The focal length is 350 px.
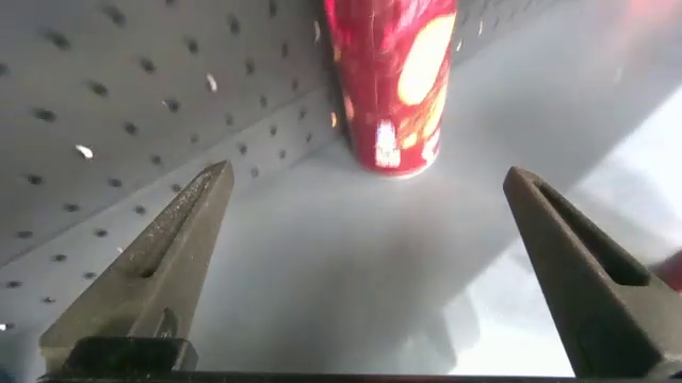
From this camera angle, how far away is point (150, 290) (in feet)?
0.24

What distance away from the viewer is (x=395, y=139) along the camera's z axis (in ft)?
0.73

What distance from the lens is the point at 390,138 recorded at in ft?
0.73

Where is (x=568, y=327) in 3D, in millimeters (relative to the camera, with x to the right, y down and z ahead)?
(58, 34, 87)

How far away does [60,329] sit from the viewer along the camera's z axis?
0.07 m

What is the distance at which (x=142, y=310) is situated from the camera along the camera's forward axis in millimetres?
69

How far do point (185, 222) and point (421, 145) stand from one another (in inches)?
6.86

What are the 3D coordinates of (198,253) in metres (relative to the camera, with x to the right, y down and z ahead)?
(-0.039, 0.017, 0.096)

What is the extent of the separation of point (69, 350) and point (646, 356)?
0.11 meters

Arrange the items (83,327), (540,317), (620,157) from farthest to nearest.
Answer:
(620,157) > (540,317) > (83,327)

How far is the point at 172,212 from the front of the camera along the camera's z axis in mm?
95

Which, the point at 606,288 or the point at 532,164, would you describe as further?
the point at 532,164

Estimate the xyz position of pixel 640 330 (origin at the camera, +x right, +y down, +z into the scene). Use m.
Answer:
(0.058, 0.026, 0.066)

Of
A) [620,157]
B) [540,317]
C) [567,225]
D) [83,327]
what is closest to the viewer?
[83,327]

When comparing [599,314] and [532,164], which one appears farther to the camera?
[532,164]

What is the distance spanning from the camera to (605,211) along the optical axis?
22.1 centimetres

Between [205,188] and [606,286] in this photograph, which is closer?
[606,286]

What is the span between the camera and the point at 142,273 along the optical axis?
0.08m

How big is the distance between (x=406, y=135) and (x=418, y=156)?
25mm

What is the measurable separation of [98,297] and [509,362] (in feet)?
0.57

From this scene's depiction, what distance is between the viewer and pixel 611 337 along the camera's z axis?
0.239ft

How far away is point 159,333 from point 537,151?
0.27 m
